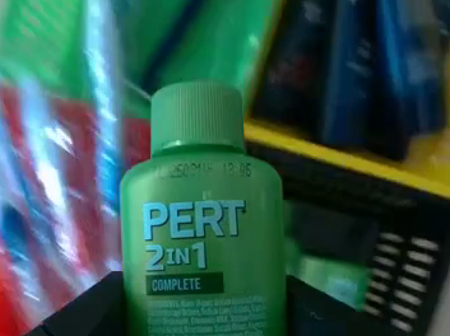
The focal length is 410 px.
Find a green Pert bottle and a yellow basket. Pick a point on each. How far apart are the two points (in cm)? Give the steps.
Green Pert bottle: at (203, 194), depth ≈ 8.7 cm
Yellow basket: at (440, 168), depth ≈ 20.1 cm
Offset in the image plane ≈ 13.0 cm
Depth offset = 20.1 - 8.7 = 11.4 cm
Total distance = sqrt(offset in the image plane^2 + depth offset^2) = sqrt(13.0^2 + 11.4^2) = 17.3 cm
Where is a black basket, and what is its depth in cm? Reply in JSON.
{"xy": [421, 218], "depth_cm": 20.6}
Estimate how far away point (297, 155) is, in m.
0.19
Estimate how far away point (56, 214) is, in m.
0.20
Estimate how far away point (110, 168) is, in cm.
19.0
